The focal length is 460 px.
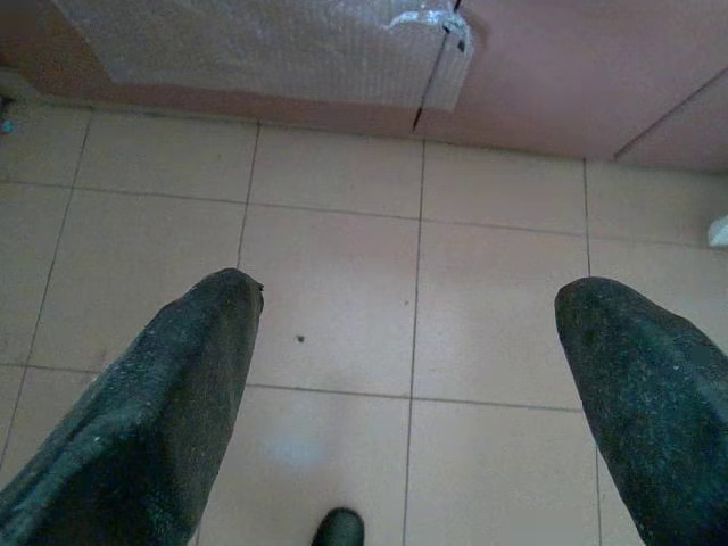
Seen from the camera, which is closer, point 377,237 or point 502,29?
point 502,29

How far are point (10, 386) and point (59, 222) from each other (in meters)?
0.265

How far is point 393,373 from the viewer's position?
721mm

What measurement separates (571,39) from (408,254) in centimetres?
38.6

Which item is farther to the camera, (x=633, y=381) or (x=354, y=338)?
(x=354, y=338)

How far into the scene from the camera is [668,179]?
86.2 cm

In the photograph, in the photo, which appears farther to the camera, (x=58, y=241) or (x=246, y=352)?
(x=58, y=241)

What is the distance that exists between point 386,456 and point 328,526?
0.125 metres

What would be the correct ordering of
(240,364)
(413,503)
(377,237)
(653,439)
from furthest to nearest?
1. (377,237)
2. (413,503)
3. (240,364)
4. (653,439)

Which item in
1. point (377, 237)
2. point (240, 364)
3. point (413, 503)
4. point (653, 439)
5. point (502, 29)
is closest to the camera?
point (653, 439)

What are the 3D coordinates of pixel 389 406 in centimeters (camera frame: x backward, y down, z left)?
(-70.7, 22.1, -4.2)

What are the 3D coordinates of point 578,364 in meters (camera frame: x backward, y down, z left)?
(-0.090, 0.020, -0.043)

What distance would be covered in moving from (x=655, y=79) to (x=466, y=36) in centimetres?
26.3

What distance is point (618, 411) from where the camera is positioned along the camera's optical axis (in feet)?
0.248

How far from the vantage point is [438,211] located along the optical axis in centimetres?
79.8

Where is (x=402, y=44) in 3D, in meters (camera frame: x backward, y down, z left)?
(-0.539, -0.261, -0.047)

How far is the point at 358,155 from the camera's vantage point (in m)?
0.811

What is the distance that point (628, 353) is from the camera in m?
0.073

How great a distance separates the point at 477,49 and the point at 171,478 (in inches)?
23.16

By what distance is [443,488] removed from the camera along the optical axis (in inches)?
26.79

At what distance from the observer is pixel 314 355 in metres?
0.718

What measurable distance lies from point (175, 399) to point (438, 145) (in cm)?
81.8

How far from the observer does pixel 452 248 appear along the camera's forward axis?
783 millimetres
